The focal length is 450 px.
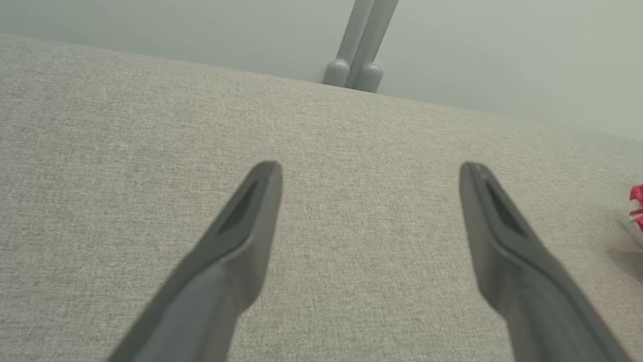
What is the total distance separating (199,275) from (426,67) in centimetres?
64.9

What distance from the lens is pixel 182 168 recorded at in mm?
273

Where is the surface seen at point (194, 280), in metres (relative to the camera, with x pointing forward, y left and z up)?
(0.080, 0.022, -0.017)

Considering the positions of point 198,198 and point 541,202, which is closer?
point 198,198

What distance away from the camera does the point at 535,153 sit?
0.417 m

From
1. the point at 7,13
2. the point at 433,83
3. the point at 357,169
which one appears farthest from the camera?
the point at 433,83

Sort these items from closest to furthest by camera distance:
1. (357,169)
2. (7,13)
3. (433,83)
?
1. (357,169)
2. (7,13)
3. (433,83)

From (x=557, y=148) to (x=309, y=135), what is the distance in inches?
10.82

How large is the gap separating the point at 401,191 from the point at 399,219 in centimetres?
2.8

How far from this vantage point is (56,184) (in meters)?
0.242

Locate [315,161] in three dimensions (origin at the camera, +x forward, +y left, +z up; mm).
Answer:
(312, 4, 13)

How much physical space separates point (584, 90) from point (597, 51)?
0.263 feet

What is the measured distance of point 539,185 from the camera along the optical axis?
374mm

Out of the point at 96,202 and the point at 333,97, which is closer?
the point at 96,202

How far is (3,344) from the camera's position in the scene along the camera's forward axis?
183 millimetres

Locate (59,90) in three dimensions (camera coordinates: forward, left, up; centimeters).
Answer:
(29.6, 16.9, 5.9)

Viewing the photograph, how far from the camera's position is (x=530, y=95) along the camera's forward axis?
74.5 cm

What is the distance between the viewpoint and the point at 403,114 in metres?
0.398

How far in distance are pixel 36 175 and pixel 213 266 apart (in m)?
0.206

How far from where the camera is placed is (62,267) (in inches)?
8.31

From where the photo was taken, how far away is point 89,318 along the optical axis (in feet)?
0.652

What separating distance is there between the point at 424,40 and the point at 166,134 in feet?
1.524

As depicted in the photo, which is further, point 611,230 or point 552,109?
point 552,109
